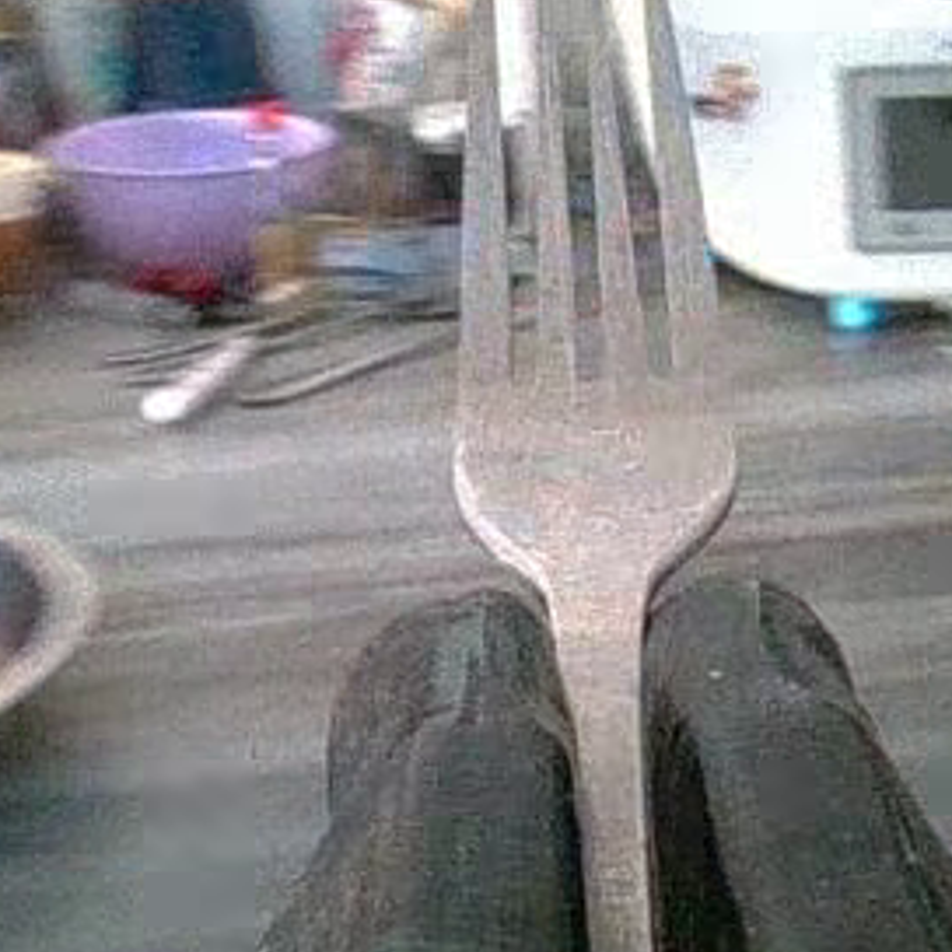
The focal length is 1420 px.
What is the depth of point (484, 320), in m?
0.126
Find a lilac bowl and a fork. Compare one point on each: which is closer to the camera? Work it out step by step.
Lilac bowl: at (204, 180), depth ≈ 65.2 cm
Fork: at (593, 477), depth ≈ 11.3 cm
Comparison: 11.3 < 65.2
Closer: fork
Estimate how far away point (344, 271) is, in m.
0.665
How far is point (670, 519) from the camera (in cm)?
10.9
